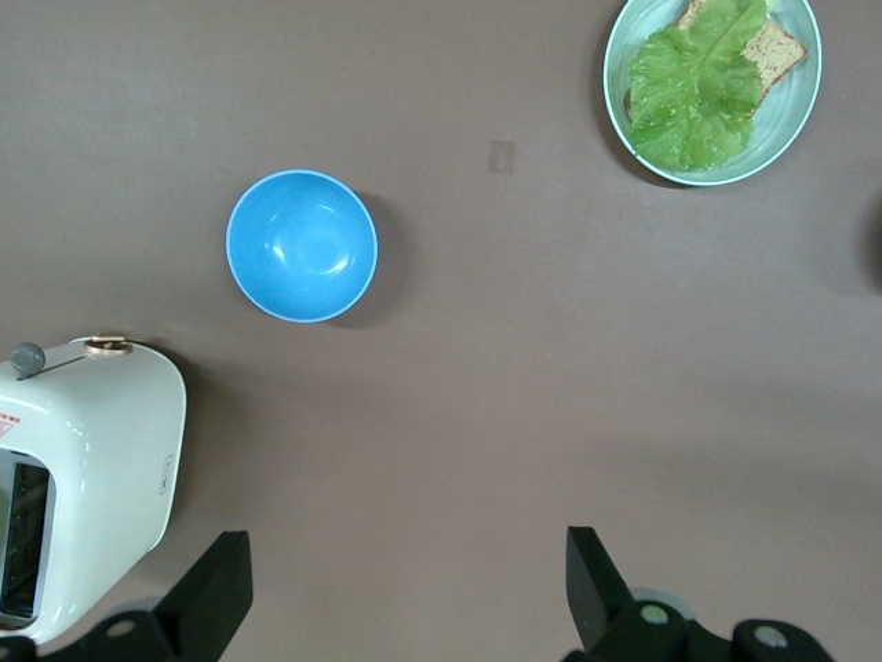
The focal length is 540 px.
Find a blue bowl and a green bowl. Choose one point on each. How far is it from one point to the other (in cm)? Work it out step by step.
Blue bowl: pixel (301, 235), depth ≈ 52.1 cm
Green bowl: pixel (782, 116), depth ≈ 50.1 cm
Difference in the image plane ≈ 47.2 cm
Depth difference = 52.1 - 50.1 = 2.0 cm
Straight-line distance = √(difference in the image plane² + depth difference²) = √(47.2² + 2.0²) = 47.2 cm
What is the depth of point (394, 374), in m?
0.55
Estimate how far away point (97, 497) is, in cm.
41.7
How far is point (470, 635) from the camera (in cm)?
60.9
